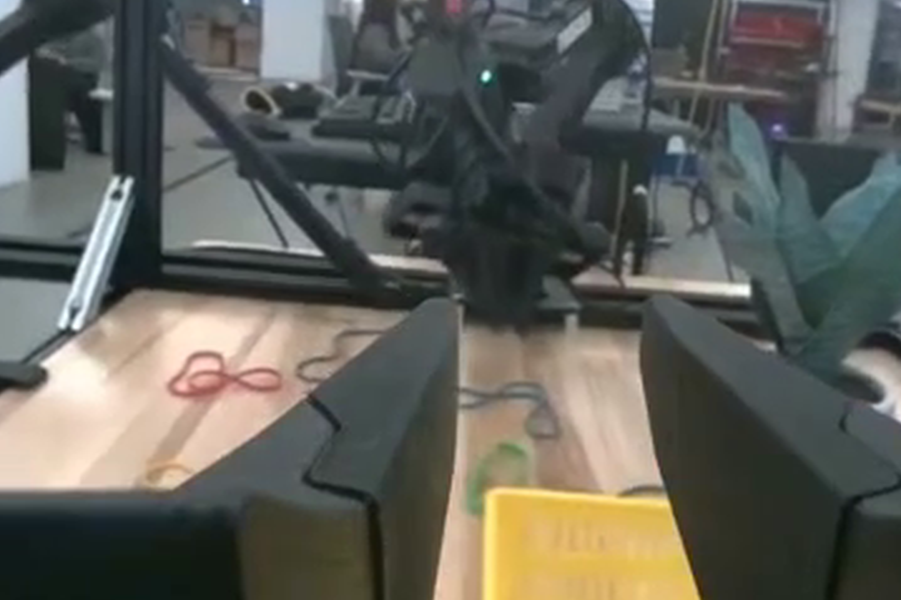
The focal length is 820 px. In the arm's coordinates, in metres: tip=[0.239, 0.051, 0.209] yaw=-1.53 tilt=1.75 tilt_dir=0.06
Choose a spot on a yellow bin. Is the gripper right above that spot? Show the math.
Yellow bin: at (586, 568)
Spot straight below the gripper: below the image
Error right in the image ≈ 0.063 m
Error up in the image ≈ 0.226 m
Image right, in the arm's axes = (cos(yaw), sin(yaw)) = (cos(-1.53), sin(-1.53)) = (0.041, -0.999)
Image up, in the arm's axes = (-sin(yaw), cos(yaw)) = (0.999, 0.041)
Move = error right × image right + error up × image up = 0.063 × (0.041, -0.999) + 0.226 × (0.999, 0.041) = (0.228, -0.054) m
Goal = tip + move = (0.239, 0.051) + (0.228, -0.054) = (0.467, -0.003) m
Length of the move = √(0.228² + (-0.054)²) = 0.234 m
Lined up (within 0.02 m)? 0.234 ≥ 0.02, so no
